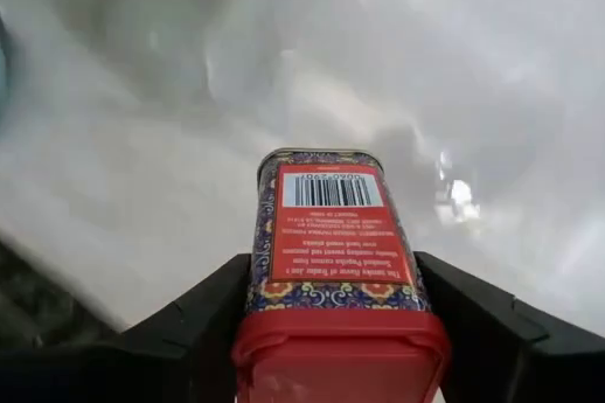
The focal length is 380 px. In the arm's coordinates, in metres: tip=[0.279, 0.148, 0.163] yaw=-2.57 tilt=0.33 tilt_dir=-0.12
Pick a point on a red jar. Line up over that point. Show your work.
Red jar: at (336, 245)
Going straight down, the gripper lands at: (336, 268)
Error right in the picture: about 0.003 m
Error up in the picture: about 0.012 m
Picture right, in the arm's axes = (cos(yaw), sin(yaw)) = (cos(-2.57), sin(-2.57)) = (-0.841, -0.541)
Picture up, in the arm's axes = (-sin(yaw), cos(yaw)) = (0.541, -0.841)
Move = error right * picture right + error up * picture up = 0.003 * (-0.841, -0.541) + 0.012 * (0.541, -0.841) = (0.004, -0.012) m
New position = tip + move = (0.279, 0.148) + (0.004, -0.012) = (0.283, 0.136) m
Length of the move = sqrt(0.004^2 + (-0.012)^2) = 0.013 m
Lined up already (within 0.02 m)? 0.013 < 0.02, so yes
